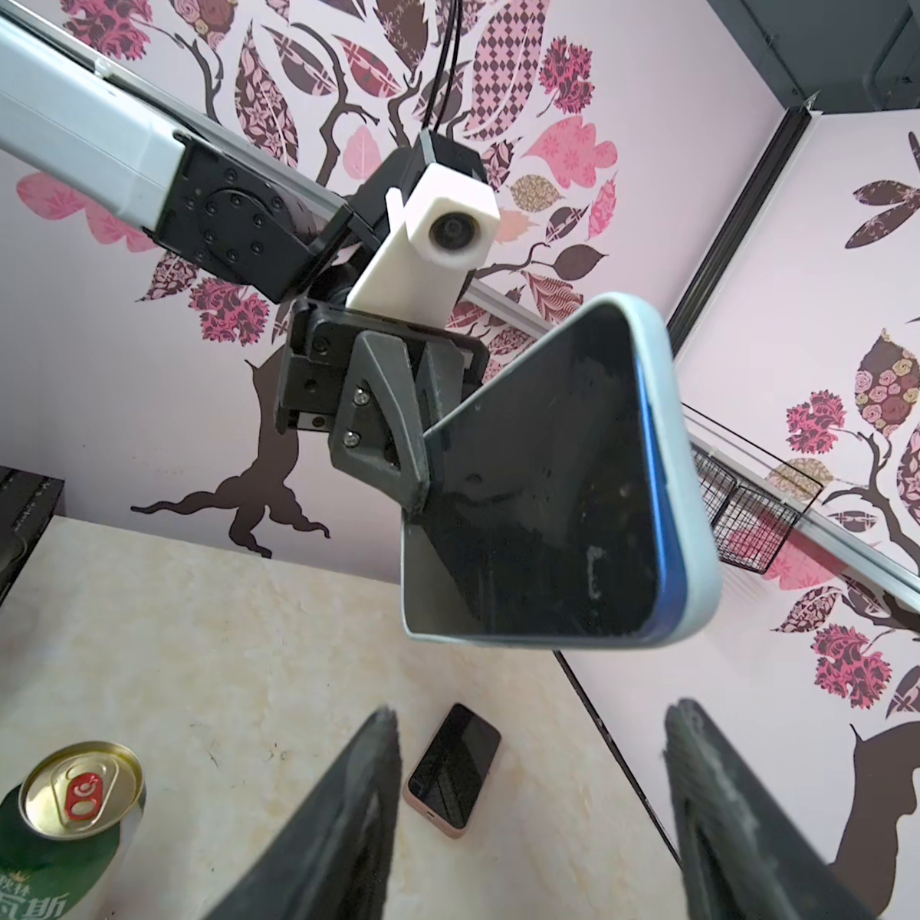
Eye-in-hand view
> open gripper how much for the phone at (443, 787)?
7.0 cm
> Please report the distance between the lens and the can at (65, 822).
26.5 cm
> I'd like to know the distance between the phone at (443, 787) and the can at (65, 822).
34.1 cm
